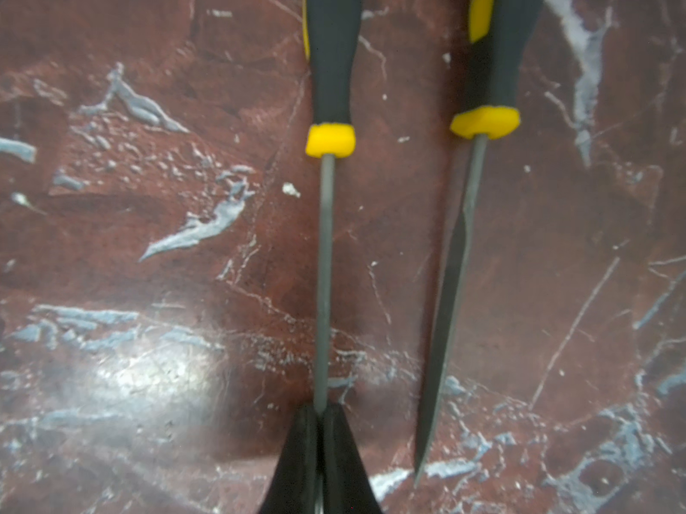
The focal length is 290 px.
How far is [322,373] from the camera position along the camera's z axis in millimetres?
95

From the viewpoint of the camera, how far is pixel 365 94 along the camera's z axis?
0.284 feet

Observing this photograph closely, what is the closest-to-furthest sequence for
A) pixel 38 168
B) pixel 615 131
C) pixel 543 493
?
pixel 38 168
pixel 615 131
pixel 543 493

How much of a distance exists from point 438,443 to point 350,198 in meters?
0.09

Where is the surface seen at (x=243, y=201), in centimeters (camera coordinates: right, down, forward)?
(-3.0, -1.6, 8.4)

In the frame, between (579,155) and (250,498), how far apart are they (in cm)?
15.9

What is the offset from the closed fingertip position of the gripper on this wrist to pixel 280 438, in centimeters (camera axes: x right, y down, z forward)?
(-1.4, 1.0, 0.4)

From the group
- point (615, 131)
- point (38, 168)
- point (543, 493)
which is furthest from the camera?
point (543, 493)

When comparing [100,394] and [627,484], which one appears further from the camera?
[627,484]

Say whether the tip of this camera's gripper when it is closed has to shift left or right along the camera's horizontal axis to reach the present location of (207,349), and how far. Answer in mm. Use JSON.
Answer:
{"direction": "left", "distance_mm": 36}

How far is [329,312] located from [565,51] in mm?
107

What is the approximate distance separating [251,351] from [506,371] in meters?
0.09

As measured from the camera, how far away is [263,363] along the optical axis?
0.09 m

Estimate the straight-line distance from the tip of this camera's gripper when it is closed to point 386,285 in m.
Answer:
0.05

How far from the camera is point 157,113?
0.249 feet

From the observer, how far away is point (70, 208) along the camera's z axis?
0.07 metres

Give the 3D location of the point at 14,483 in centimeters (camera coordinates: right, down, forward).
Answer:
(-10.6, 6.9, 8.4)

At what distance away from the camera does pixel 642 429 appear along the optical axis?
0.428ft

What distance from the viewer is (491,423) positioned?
0.380ft

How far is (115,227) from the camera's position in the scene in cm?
7.8

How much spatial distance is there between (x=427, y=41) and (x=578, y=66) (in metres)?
0.05

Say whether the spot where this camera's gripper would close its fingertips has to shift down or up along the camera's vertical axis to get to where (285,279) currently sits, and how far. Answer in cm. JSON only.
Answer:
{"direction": "up", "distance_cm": 4.3}

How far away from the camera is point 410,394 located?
0.11 meters

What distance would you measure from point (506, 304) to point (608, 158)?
57 millimetres

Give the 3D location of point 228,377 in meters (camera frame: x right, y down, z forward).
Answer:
(-0.038, 0.037, 0.092)

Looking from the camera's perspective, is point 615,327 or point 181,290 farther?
point 615,327

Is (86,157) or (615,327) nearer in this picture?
(86,157)
